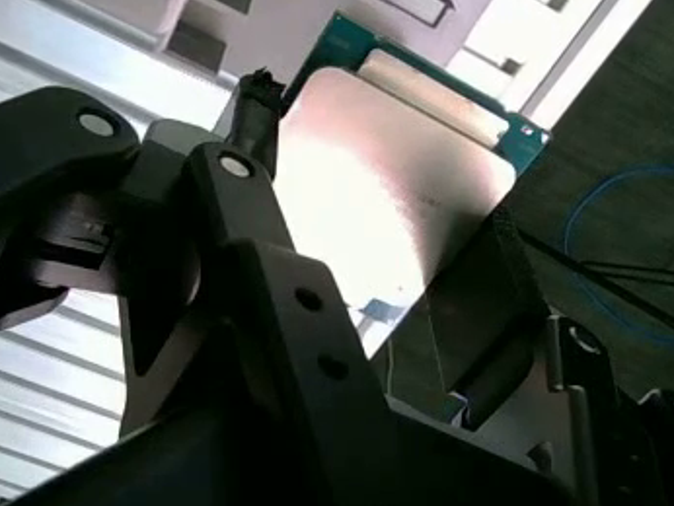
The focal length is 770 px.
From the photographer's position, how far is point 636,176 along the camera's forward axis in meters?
1.415

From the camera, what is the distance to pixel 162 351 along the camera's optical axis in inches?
3.95

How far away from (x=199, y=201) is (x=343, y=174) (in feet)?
0.147

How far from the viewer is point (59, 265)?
4.12 inches

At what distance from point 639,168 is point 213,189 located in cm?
142.4

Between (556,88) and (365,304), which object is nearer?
(365,304)

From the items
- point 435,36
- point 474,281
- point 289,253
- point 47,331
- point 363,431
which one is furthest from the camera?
point 47,331

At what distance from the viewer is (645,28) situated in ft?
4.101

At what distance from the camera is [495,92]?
0.418m

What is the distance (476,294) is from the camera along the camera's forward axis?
0.143 metres

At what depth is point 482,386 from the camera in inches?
5.21

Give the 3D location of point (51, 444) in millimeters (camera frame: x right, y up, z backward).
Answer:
(-219, -147, -583)

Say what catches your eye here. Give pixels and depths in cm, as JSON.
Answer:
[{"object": "cpu", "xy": [398, 160], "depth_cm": 14.4}]

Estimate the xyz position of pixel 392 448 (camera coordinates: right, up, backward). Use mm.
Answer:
(5, -19, -75)

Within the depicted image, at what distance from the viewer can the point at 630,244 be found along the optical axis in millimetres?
1500

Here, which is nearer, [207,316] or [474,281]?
[207,316]

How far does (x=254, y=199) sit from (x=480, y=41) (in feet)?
1.063
